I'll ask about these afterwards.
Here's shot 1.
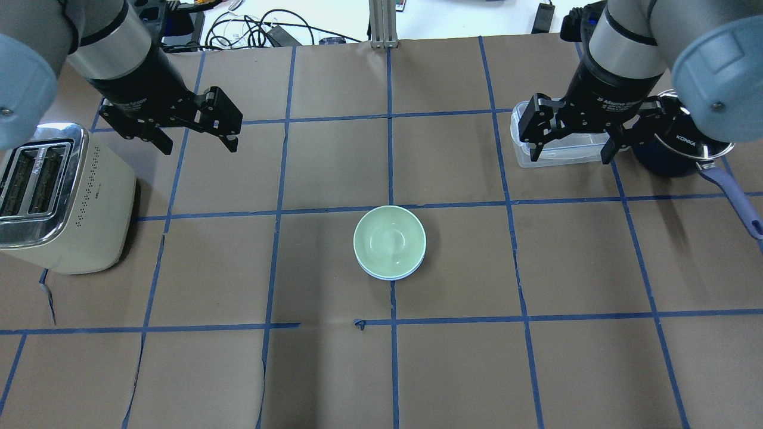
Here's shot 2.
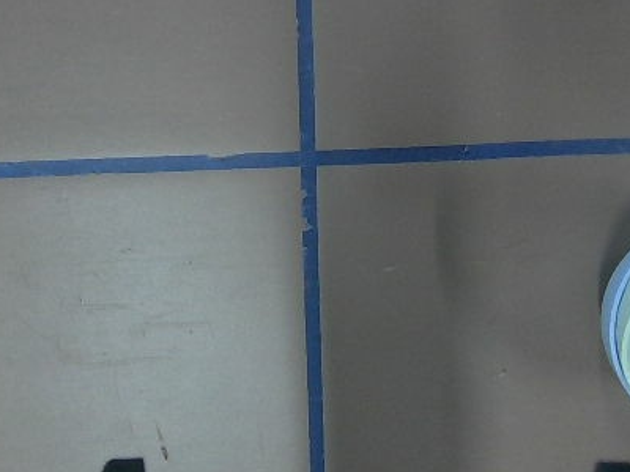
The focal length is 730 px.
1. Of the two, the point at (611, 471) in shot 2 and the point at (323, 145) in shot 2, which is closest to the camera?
point at (611, 471) in shot 2
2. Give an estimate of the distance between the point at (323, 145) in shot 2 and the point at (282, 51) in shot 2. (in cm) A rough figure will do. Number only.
6
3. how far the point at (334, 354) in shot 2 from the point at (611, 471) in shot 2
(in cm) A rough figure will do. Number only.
35
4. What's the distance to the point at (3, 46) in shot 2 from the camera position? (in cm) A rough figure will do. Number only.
45
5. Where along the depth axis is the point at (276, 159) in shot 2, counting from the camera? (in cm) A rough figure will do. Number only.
47
